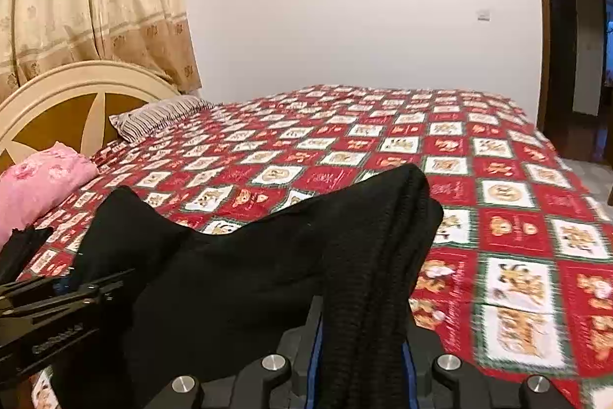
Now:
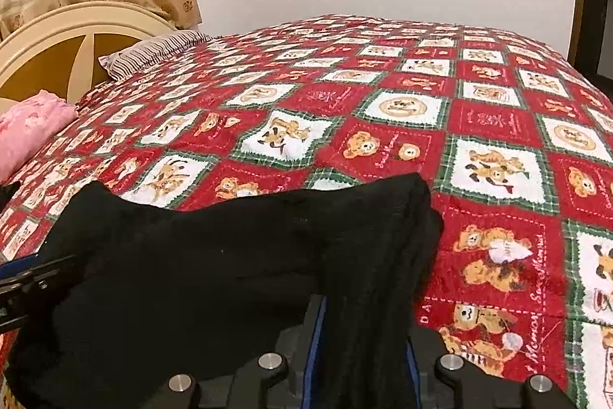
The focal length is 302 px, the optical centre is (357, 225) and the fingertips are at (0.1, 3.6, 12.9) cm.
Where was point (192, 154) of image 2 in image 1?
[236, 221]
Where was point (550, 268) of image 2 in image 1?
[465, 278]
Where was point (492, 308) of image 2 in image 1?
[426, 300]
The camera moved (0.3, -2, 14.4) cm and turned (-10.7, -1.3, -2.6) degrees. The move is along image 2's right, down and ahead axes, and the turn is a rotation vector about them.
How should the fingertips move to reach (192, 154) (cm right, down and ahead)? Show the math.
In image 1: (236, 221)
Lens distortion: too large to triangulate
Depth ≈ 27.1 cm
Right of the camera ≈ -17.0 cm
Down from the camera ≈ -7.3 cm
Offset = (right, down, depth) − fingertips = (-17.0, -7.3, 27.1) − (0.1, 3.6, 12.9) = (-17.1, -10.9, 14.2) cm
Between the fingers? no
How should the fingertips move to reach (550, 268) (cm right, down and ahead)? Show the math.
In image 1: (465, 278)
Lens distortion: too large to triangulate
Depth ≈ 14.8 cm
Right of the camera ≈ 11.2 cm
Down from the camera ≈ 2.5 cm
Offset = (right, down, depth) − fingertips = (11.2, 2.5, 14.8) − (0.1, 3.6, 12.9) = (11.1, -1.1, 1.9) cm
Between the fingers? no
